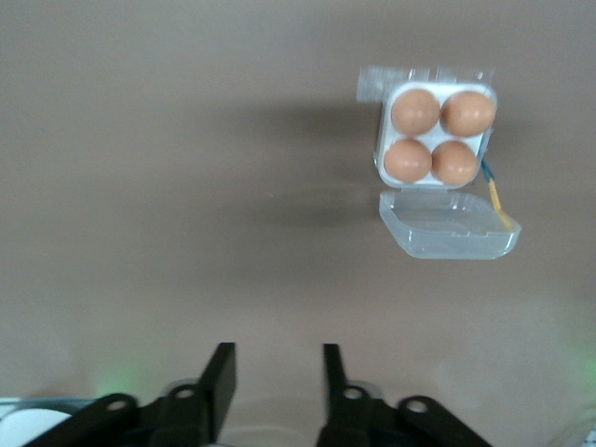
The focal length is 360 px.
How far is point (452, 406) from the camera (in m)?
0.59
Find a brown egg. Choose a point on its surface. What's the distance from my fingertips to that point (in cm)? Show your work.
Where the fingertips would meet: at (278, 364), depth: about 16.4 cm
Brown egg: at (416, 107), depth: about 31.5 cm
Forward = object depth - fingertip depth = 31.5 - 16.4 = 15.1 cm
Right of the fingertips: about 11.2 cm
Down from the fingertips: about -16.7 cm
Total distance = sqrt(forward^2 + right^2 + down^2) = sqrt(15.1^2 + 11.2^2 + (-16.7)^2) = 25.1 cm
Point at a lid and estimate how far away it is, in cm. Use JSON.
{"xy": [433, 223], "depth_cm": 32.6}
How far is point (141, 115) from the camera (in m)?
0.35
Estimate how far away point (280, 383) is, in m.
0.55
